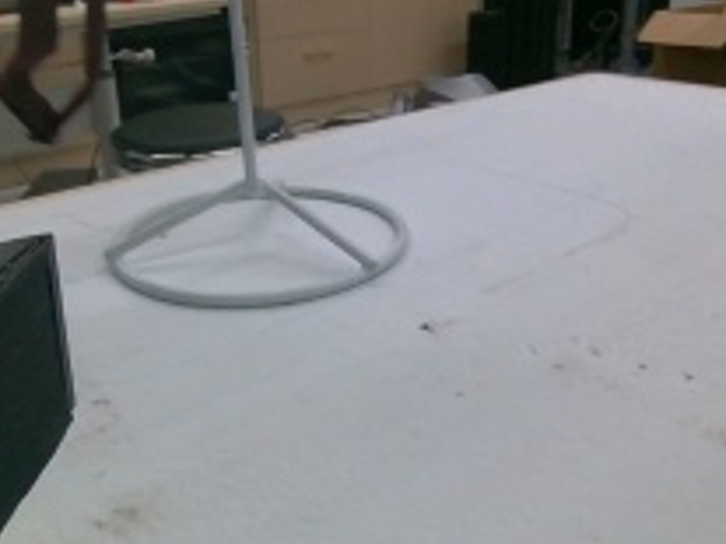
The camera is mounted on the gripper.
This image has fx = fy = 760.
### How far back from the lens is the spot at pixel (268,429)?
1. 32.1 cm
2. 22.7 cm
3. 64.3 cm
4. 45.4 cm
2

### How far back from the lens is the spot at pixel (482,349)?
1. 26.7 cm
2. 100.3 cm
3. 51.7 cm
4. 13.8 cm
1

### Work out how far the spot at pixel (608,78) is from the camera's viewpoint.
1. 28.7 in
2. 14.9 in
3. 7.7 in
1

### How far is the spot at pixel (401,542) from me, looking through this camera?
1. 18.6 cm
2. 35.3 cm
1

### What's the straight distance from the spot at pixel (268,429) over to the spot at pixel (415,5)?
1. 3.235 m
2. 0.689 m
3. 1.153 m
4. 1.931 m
1

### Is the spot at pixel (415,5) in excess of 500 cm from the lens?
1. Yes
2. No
2

